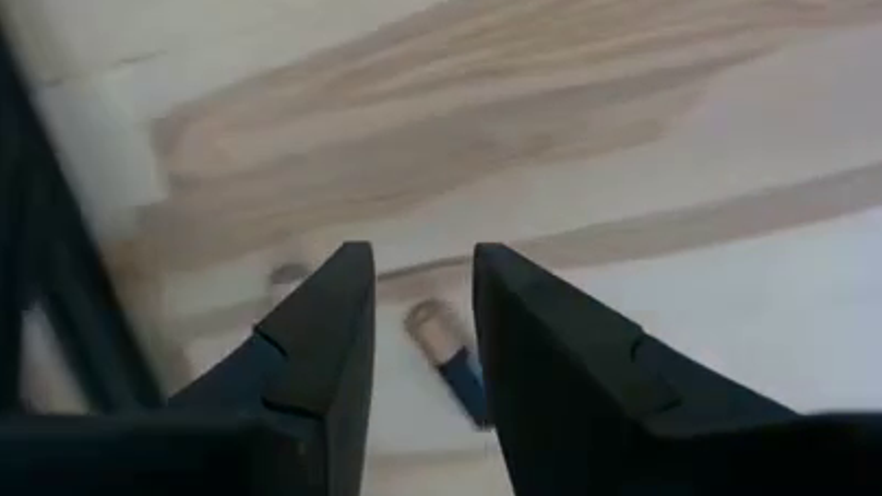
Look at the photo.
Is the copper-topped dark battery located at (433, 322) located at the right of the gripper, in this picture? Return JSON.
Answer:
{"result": true}
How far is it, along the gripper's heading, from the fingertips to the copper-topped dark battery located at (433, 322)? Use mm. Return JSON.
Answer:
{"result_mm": 114}
